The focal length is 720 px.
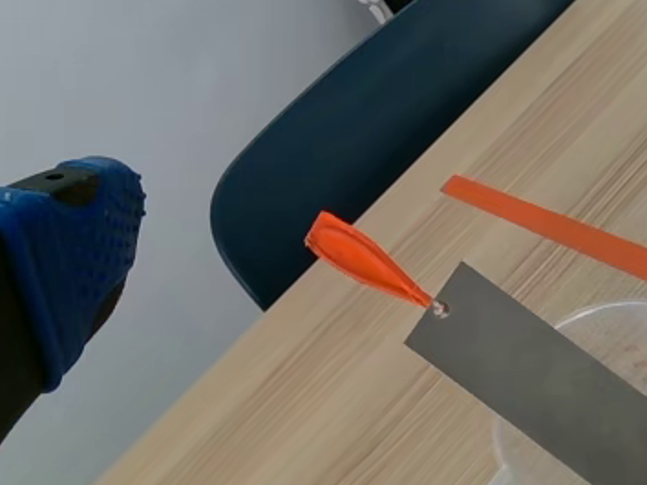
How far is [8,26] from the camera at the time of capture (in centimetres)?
116.7

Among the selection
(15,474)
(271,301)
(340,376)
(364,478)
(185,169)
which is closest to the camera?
(364,478)

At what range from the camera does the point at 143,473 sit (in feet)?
1.882

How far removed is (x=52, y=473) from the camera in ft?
3.347

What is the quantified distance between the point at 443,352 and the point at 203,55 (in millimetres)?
1307

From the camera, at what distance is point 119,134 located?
127.5 cm

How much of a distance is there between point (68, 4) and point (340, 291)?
3.104ft

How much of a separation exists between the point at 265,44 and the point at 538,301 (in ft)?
4.402

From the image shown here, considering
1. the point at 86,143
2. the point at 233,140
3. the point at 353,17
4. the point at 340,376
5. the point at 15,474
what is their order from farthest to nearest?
the point at 353,17 > the point at 233,140 > the point at 86,143 > the point at 15,474 > the point at 340,376

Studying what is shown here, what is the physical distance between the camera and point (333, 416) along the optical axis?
1.575 ft

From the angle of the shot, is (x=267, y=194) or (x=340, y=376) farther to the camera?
(x=267, y=194)

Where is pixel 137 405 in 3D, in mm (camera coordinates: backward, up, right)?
(-1151, -252, -287)

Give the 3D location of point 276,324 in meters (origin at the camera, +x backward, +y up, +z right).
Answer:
(-0.603, -0.067, -0.038)

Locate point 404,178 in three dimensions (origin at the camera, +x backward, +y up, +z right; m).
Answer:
(-0.634, 0.057, 0.073)

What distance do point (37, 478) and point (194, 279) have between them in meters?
0.429

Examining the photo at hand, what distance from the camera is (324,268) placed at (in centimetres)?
61.4

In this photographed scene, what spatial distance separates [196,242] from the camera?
1.345 metres

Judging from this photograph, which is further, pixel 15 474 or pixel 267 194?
pixel 15 474

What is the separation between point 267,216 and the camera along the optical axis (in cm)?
69.9

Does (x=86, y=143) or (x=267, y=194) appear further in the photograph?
(x=86, y=143)

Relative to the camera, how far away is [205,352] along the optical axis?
1285 millimetres

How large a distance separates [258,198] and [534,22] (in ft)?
1.057

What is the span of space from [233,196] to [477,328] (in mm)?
441
